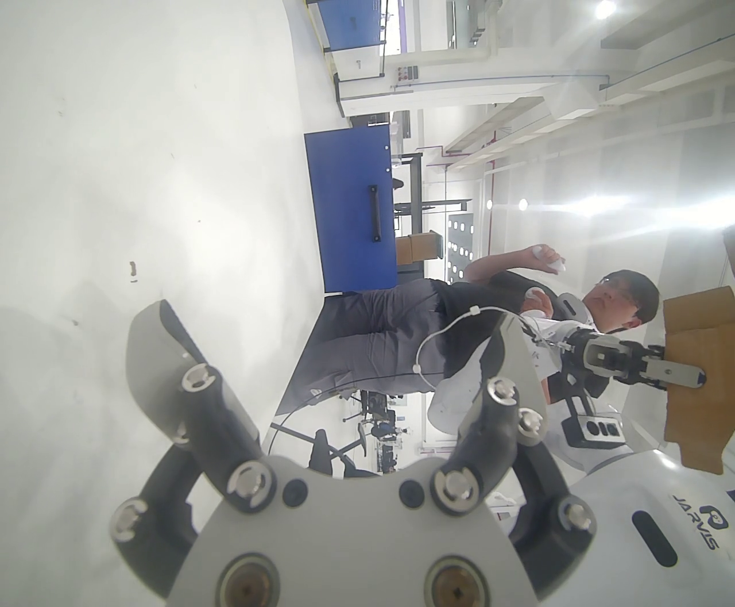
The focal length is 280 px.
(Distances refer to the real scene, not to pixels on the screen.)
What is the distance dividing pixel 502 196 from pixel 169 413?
7730 mm

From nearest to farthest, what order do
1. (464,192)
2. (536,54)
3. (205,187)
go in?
(205,187), (536,54), (464,192)

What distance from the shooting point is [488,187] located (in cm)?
687.9

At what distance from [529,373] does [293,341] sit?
36.8 centimetres

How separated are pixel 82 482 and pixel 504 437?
0.170m

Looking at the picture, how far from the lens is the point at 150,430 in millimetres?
151

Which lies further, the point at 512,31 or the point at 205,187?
the point at 512,31

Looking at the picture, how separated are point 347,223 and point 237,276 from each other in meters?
0.459

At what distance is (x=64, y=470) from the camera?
0.103m

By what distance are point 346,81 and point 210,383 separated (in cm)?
662.5

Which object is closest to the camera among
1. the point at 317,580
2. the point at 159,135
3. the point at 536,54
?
the point at 317,580

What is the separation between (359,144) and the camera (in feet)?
2.104

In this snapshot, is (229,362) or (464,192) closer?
(229,362)

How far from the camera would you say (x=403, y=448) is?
18.661 feet

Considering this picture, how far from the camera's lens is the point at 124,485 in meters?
0.130

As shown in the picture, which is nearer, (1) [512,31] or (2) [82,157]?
(2) [82,157]

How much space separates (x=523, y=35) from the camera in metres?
4.385

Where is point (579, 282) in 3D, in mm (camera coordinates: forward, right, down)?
(4699, 3919, -364)

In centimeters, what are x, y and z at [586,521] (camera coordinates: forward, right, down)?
(6.0, 5.5, 5.2)

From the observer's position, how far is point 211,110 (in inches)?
9.19

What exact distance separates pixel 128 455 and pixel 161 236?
12.7cm

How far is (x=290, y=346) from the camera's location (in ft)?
1.346

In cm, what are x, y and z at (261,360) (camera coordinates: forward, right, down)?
(30.7, -10.7, 6.4)
